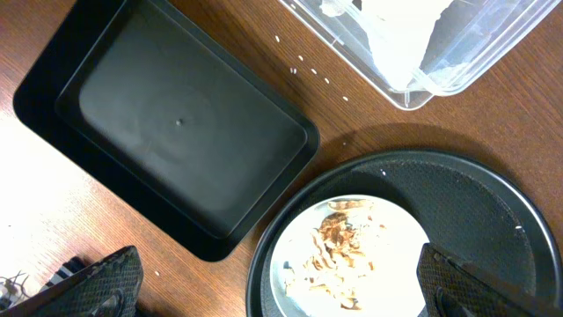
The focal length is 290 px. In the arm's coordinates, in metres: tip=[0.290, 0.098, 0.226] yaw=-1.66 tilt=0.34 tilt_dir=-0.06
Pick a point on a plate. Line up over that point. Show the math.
Plate: at (396, 298)
Going straight down, the gripper lands at: (283, 165)
Error right in the image: about 0.140 m
Error up in the image: about -0.160 m
Image right, in the arm's axes = (cos(yaw), sin(yaw)) = (cos(-1.66), sin(-1.66)) = (-0.089, -0.996)
Image up, in the arm's axes = (-sin(yaw), cos(yaw)) = (0.996, -0.089)
Move = error right * image right + error up * image up = 0.140 * (-0.089, -0.996) + (-0.160) * (0.996, -0.089) = (-0.172, -0.125) m
New position = tip + move = (0.290, 0.098) + (-0.172, -0.125) = (0.118, -0.027) m
Distance to move = sqrt((-0.172)^2 + (-0.125)^2) = 0.213 m
Lined up before moving (within 0.02 m)? 0.213 >= 0.02, so no
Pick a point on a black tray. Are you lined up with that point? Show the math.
Black tray: at (139, 98)
Going straight down, the gripper lands at: (283, 165)
Error right in the image: about -0.163 m
Error up in the image: about 0.074 m
Image right, in the arm's axes = (cos(yaw), sin(yaw)) = (cos(-1.66), sin(-1.66)) = (-0.089, -0.996)
Image up, in the arm's axes = (-sin(yaw), cos(yaw)) = (0.996, -0.089)
Move = error right * image right + error up * image up = -0.163 * (-0.089, -0.996) + 0.074 * (0.996, -0.089) = (0.088, 0.156) m
New position = tip + move = (0.290, 0.098) + (0.088, 0.156) = (0.378, 0.254) m
Distance to move = sqrt(0.088^2 + 0.156^2) = 0.179 m
Lined up (within 0.02 m)? 0.179 >= 0.02, so no
